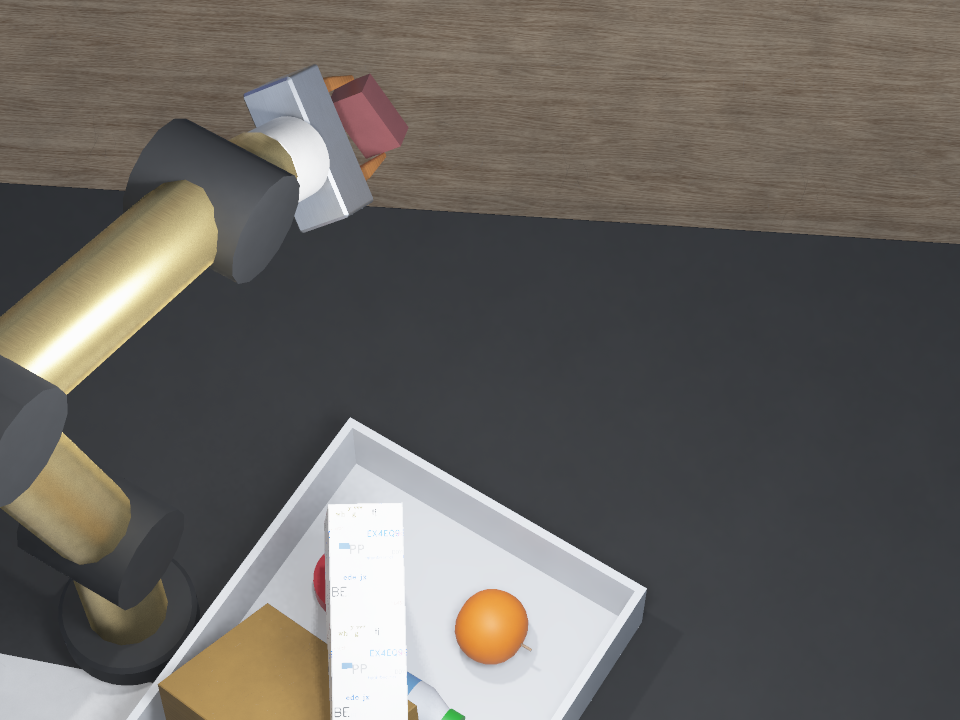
pixel (x=313, y=712) depth (from camera) ... 1.92 m
estimated depth of the block at (x=369, y=116) ... 2.01 m
depth reading for pixel (x=293, y=630) ... 2.00 m
pixel (x=689, y=578) distance to camera ... 2.13 m
dist pixel (x=689, y=578) to pixel (x=138, y=474) ... 0.50 m
